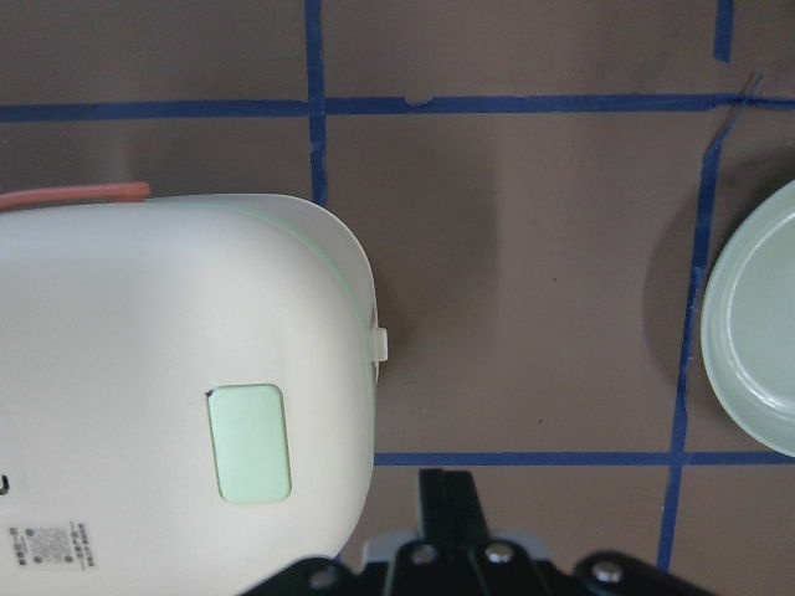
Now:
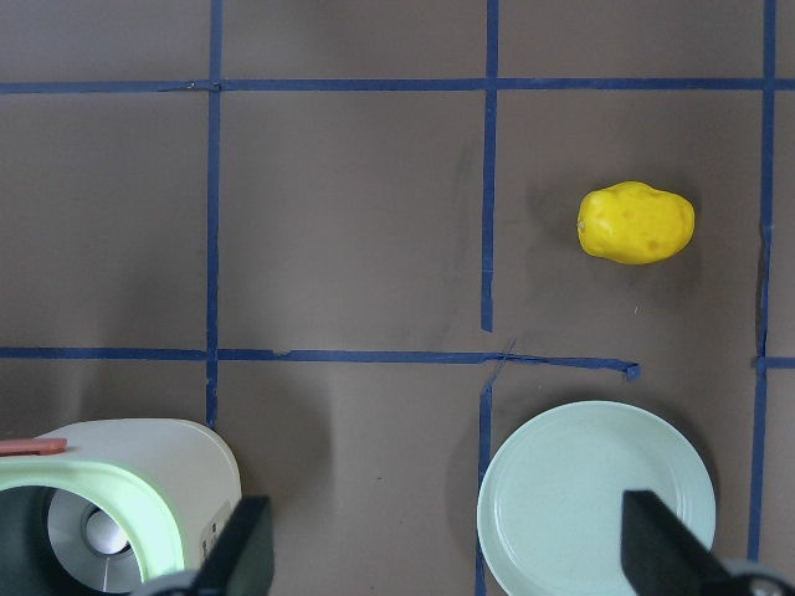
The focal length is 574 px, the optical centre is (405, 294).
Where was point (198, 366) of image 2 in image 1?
[296, 125]
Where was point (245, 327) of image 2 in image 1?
[364, 62]
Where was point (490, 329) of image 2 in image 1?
[726, 58]
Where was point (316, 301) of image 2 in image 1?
[471, 18]
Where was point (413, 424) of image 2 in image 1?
[605, 201]
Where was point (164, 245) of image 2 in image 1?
out of view
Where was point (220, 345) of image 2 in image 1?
[328, 92]
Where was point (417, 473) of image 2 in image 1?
[608, 271]
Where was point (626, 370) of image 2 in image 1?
out of view
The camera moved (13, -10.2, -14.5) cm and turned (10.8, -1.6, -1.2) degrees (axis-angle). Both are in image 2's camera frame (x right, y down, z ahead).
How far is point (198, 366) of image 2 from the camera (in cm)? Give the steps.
Match in image 1: (296, 125)
Lens distortion: small
With the camera's turn undone = (296, 125) rotated by (-10.8, 1.6, 1.2) degrees = (319, 236)
Parallax in y = 236 - 366 = -130 px
Pixels from centre = 236 - 294 = -58 px
Depth = (focal length × move down - pixels from centre × move ahead) / parallax = (574 × (-10.2) - (-58) × (-14.5)) / (-130) = (-5854.8 - 841) / (-130) = -6695.8 / (-130) = 51.5 cm
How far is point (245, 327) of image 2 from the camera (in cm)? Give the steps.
Match in image 1: (364, 62)
Lens distortion: small
With the camera's turn undone = (364, 62) rotated by (-10.8, 1.6, 1.2) degrees = (385, 180)
Parallax in y = 180 - 327 = -147 px
Pixels from centre = 180 - 294 = -114 px
Depth = (focal length × move down - pixels from centre × move ahead) / parallax = (574 × (-10.2) - (-114) × (-14.5)) / (-147) = (-5854.8 - 1653) / (-147) = -7507.8 / (-147) = 51.1 cm
